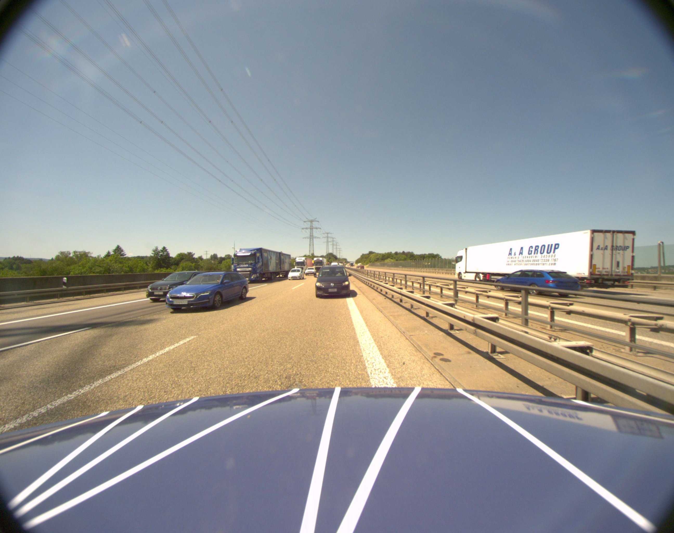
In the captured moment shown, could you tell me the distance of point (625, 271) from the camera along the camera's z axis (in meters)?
12.6

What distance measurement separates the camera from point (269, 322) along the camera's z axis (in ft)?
24.4

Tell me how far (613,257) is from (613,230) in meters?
1.53

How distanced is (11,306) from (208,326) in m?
13.0

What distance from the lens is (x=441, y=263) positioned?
181 feet

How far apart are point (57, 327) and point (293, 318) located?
7.45m

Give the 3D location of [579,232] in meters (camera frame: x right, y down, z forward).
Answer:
(15.41, -2.31, 15.10)

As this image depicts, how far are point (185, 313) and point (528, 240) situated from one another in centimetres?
2385

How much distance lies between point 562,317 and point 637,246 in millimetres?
13420

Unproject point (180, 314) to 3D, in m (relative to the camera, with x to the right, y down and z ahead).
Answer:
(-6.10, 1.75, 9.17)

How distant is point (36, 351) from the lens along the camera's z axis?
5227 mm

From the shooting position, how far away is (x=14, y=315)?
1000 cm

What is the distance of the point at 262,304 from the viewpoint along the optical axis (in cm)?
1091

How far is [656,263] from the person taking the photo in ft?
39.6

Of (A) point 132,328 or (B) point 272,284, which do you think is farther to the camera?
(B) point 272,284

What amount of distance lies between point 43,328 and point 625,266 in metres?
25.2

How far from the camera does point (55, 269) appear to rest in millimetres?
75708

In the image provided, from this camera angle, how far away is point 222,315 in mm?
8778

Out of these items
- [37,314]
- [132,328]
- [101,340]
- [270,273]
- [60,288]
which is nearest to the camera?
[101,340]

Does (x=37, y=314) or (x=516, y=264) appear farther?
(x=516, y=264)

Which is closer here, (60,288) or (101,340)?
(101,340)

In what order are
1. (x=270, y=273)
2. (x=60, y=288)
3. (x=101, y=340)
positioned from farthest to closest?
(x=270, y=273) > (x=60, y=288) > (x=101, y=340)

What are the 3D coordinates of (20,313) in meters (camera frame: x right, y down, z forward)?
(-13.99, 1.96, 10.42)
